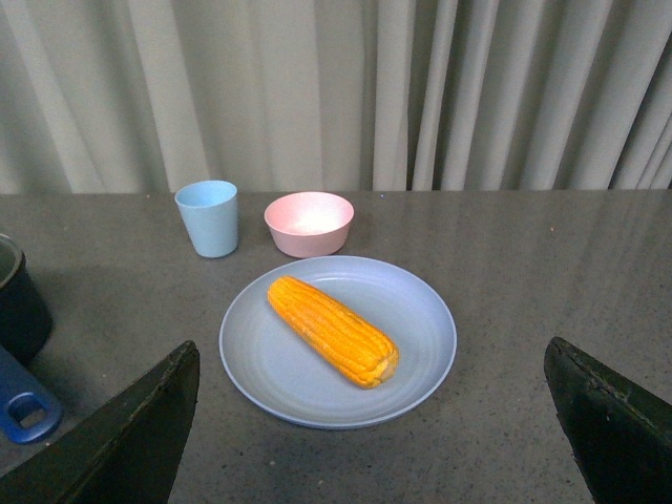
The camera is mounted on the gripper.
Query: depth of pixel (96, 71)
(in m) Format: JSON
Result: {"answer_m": 0.606}
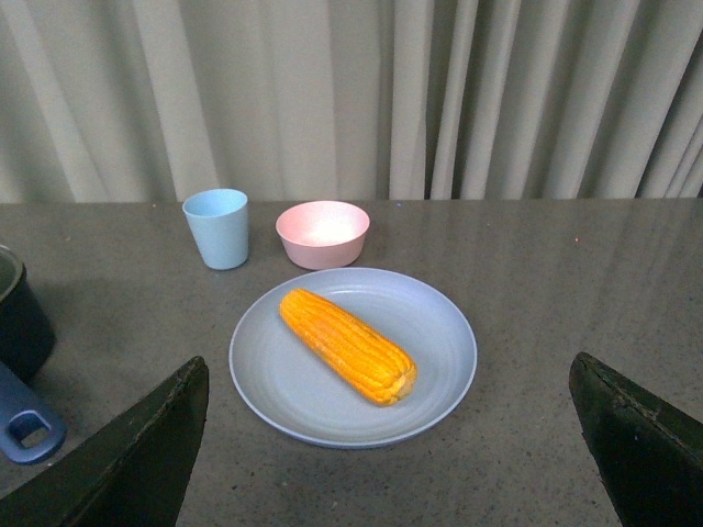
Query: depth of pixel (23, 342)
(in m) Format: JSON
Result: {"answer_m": 0.387}
